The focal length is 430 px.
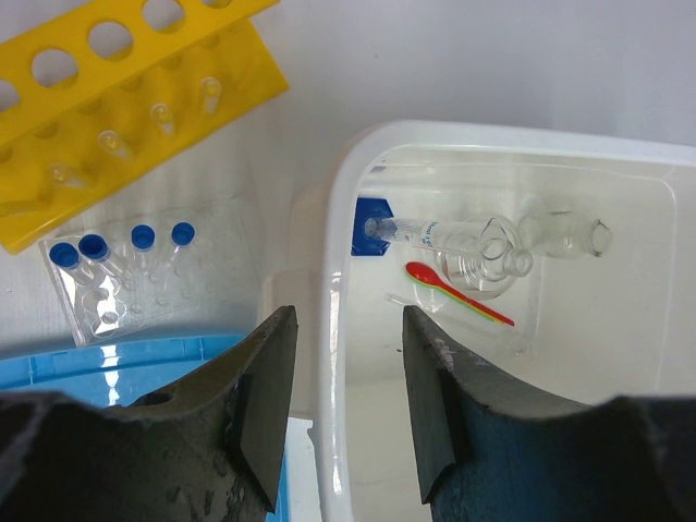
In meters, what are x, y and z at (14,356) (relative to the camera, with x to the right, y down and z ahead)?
(-0.236, 0.068, 0.301)

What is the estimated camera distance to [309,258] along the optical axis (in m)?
0.21

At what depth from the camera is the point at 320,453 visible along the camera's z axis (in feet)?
0.68

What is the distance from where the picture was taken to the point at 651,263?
35.9 centimetres

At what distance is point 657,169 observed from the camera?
0.28 metres

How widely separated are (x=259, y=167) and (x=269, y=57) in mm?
85

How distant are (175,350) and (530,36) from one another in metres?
0.45

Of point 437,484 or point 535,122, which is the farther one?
point 535,122

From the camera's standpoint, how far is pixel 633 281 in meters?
0.38

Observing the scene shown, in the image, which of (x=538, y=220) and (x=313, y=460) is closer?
(x=313, y=460)

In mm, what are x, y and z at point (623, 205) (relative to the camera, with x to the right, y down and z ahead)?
(243, -49, 367)

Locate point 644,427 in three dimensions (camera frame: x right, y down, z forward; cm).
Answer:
(2.3, 1.3, 3.2)

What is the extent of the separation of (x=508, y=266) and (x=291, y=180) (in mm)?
195

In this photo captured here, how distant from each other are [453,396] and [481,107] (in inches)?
15.55

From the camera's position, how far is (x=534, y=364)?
1.566 feet

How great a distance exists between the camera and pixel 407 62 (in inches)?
14.98

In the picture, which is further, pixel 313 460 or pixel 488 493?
pixel 313 460

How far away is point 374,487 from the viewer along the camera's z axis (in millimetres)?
267

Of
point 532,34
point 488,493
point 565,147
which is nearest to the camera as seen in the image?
point 488,493

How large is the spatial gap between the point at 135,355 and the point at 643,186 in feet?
1.39

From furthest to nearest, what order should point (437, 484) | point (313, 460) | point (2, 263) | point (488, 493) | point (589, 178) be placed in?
point (313, 460) → point (589, 178) → point (2, 263) → point (437, 484) → point (488, 493)

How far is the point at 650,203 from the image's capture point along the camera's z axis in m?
0.35

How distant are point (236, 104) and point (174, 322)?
177 millimetres
